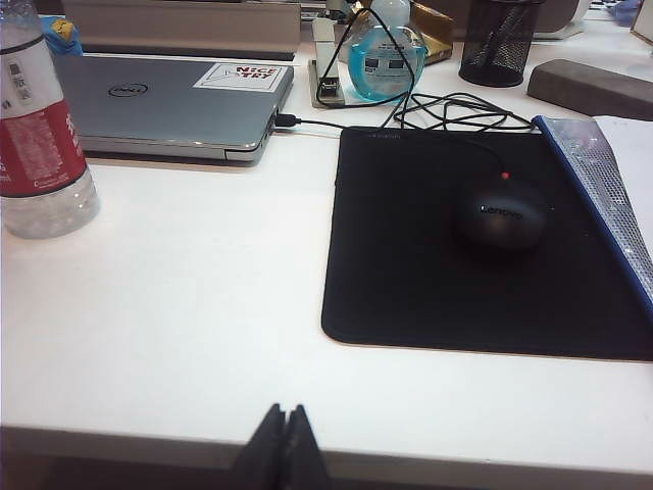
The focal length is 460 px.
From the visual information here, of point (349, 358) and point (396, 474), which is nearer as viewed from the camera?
point (396, 474)

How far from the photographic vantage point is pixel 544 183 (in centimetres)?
39.3

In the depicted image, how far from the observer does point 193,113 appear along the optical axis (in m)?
0.45

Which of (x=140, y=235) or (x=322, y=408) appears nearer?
(x=322, y=408)

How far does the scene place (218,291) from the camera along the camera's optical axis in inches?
11.38

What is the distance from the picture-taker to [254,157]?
41.1 cm

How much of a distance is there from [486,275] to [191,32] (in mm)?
632

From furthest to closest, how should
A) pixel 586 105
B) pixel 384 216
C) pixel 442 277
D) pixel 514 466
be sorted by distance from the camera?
pixel 586 105 → pixel 384 216 → pixel 442 277 → pixel 514 466

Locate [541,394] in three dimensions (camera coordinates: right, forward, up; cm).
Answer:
(10.4, 23.3, -7.6)

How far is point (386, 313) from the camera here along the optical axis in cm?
27.3

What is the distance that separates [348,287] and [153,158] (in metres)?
0.24

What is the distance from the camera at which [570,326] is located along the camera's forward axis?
0.27 m

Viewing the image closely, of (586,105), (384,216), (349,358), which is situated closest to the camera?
(349,358)

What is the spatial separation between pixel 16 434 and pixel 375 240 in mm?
230

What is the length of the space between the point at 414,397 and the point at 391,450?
0.03m

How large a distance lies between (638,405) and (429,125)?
0.34 meters

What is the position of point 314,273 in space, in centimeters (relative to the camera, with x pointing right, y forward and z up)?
(-1.2, 30.4, -1.9)

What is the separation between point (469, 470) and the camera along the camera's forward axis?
0.21 metres

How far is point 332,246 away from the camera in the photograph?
32.3 cm

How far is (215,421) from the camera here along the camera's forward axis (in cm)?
22.0

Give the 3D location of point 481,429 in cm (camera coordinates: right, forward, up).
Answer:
(7.0, 21.8, -8.7)

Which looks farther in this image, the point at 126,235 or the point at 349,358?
the point at 126,235

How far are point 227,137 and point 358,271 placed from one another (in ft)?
0.63
